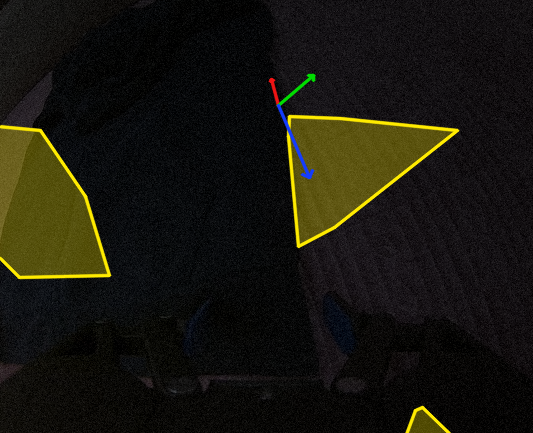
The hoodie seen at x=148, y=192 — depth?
0.213 m
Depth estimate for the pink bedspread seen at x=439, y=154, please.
0.159 m
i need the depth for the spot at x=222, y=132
0.215 m
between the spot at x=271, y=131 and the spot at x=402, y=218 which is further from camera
The spot at x=271, y=131
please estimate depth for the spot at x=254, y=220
0.172 m
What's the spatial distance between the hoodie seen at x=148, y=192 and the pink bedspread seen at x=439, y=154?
0.213 m
